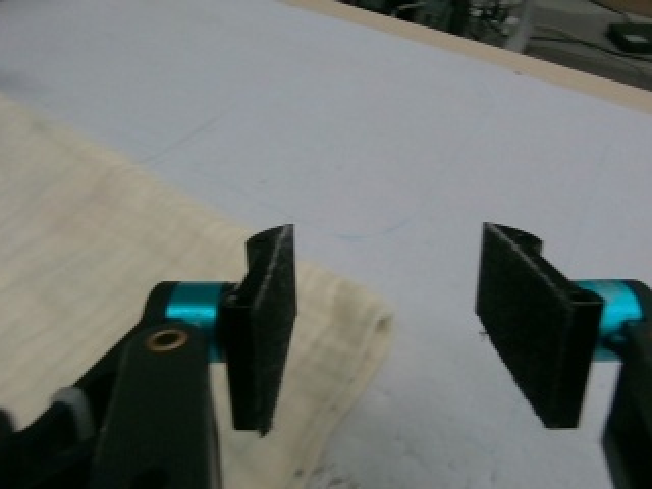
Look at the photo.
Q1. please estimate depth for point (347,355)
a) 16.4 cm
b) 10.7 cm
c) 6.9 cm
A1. a

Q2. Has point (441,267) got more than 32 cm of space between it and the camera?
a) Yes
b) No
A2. b

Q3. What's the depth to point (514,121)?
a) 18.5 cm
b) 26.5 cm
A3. b

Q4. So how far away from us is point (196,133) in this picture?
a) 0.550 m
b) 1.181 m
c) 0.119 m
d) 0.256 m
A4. d

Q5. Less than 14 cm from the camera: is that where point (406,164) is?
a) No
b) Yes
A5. a

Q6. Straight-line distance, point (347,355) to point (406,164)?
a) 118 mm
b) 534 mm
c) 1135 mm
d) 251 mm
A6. a

